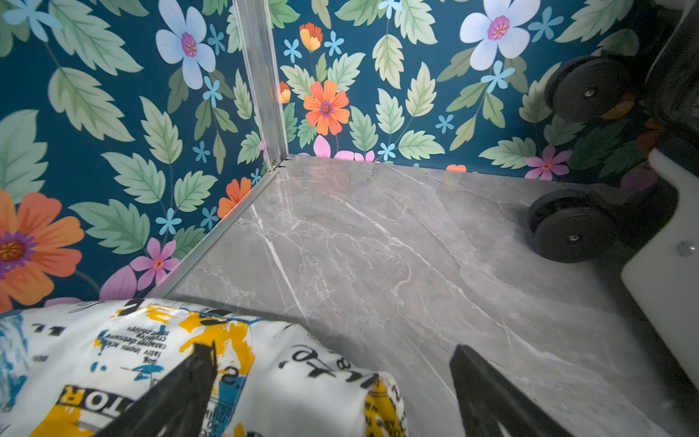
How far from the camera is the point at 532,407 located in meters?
0.063

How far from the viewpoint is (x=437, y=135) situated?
0.414 m

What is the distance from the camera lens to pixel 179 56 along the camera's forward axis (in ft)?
0.982

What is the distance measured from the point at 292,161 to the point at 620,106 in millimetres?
498

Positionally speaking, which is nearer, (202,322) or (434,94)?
(202,322)

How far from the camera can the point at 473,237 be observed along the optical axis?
0.291 metres

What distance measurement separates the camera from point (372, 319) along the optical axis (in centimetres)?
21.6

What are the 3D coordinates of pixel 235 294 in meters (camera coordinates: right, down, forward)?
(-0.104, 0.070, 0.245)

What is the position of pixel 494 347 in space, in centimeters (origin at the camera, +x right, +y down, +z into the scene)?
(12.4, 9.5, 19.3)

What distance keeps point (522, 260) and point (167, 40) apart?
1.515 ft

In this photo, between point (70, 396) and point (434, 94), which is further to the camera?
point (434, 94)

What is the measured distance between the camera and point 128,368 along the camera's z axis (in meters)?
0.155

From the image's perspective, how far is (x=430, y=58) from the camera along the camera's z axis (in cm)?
36.0

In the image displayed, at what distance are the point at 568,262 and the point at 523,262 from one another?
0.042m

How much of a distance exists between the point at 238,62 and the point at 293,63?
0.095m

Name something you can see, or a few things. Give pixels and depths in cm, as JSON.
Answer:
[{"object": "yellow-white printed bag", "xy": [114, 360], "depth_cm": 15.8}]

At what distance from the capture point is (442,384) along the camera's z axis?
0.175 meters

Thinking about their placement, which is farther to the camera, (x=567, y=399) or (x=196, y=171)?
(x=196, y=171)
